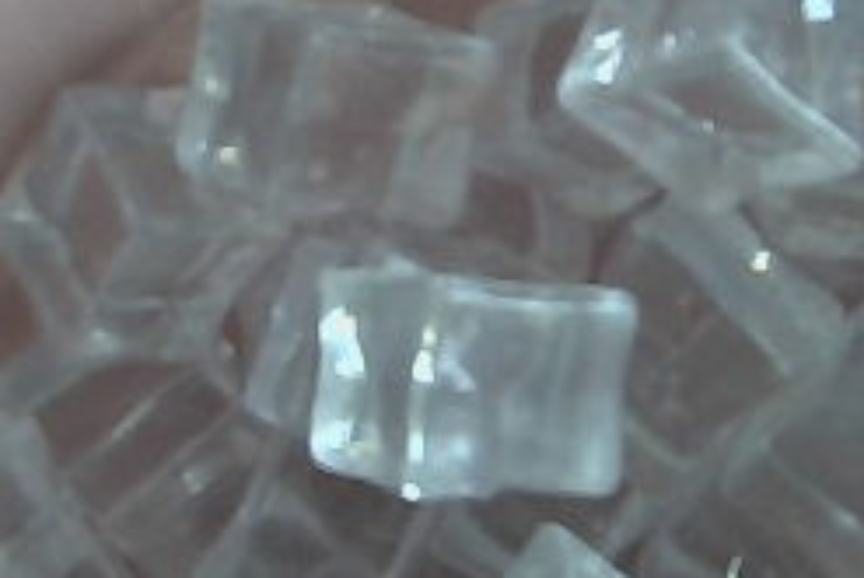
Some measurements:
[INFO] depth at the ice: 6.3 in
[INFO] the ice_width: 1.2 in
